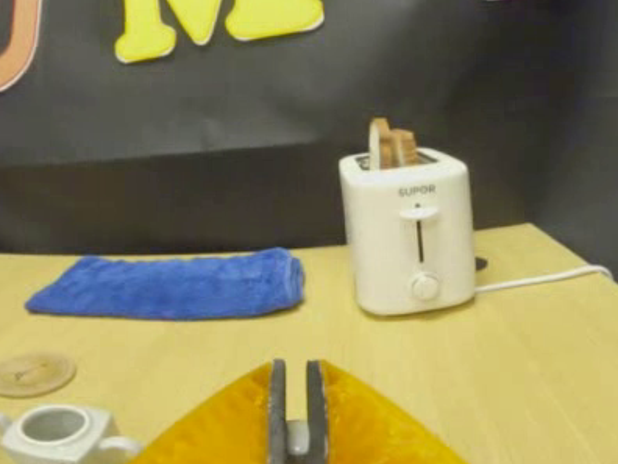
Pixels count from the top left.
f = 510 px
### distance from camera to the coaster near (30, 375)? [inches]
15.8

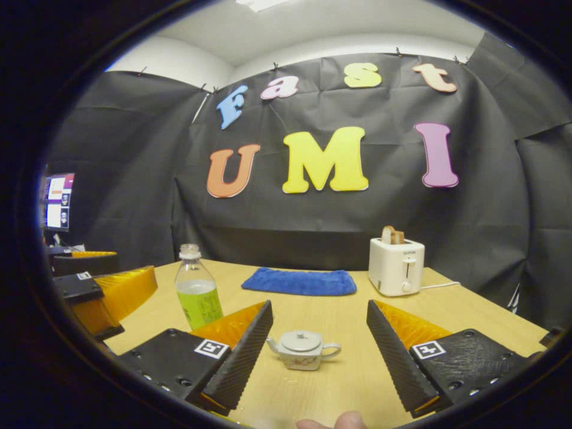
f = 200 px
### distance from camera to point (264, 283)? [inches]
22.5

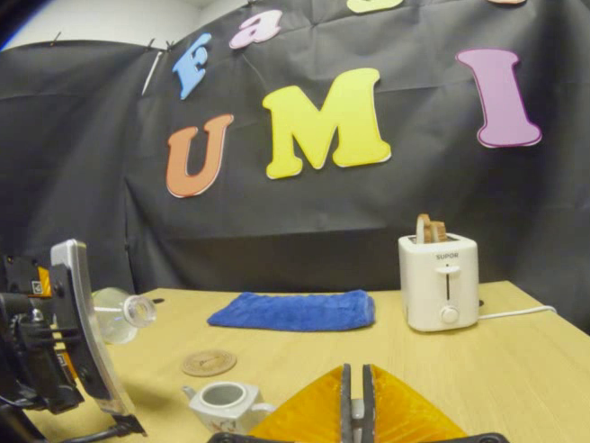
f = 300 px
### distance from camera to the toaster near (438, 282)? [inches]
15.3

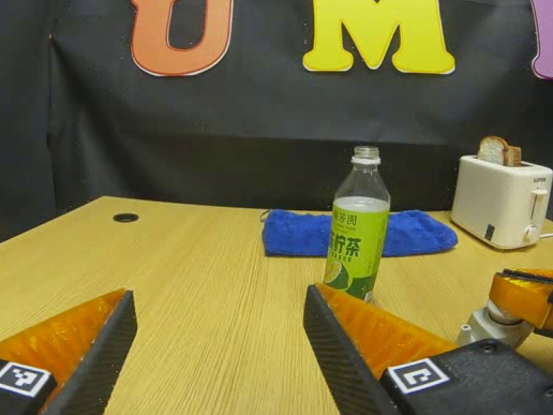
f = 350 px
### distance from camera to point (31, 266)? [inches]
15.3

